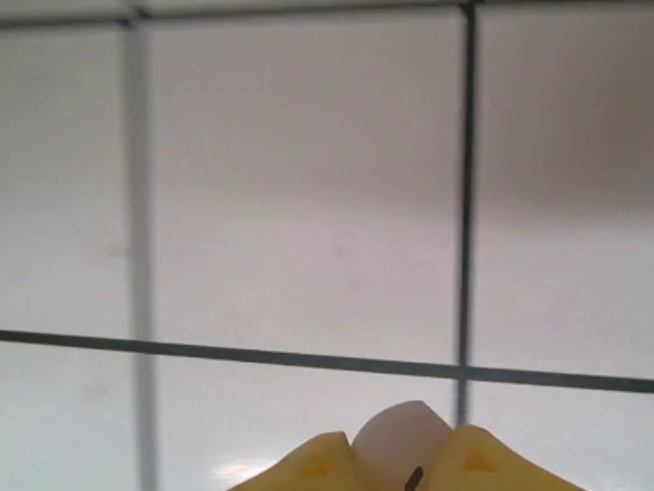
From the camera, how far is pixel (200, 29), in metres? Measured from the camera, pixel (200, 29) is 0.185 metres away.
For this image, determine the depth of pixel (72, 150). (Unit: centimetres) Measured from the camera, pixel (72, 150) is 20.3 centimetres away.
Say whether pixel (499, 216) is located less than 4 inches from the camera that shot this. no
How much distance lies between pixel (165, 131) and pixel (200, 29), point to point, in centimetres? The distance separating pixel (165, 131) and pixel (200, 29) is roughly 3.1 centimetres.
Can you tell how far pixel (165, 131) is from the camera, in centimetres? Relative to the camera, pixel (165, 131) sits at a depth of 19.2 centimetres.
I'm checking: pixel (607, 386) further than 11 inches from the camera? no
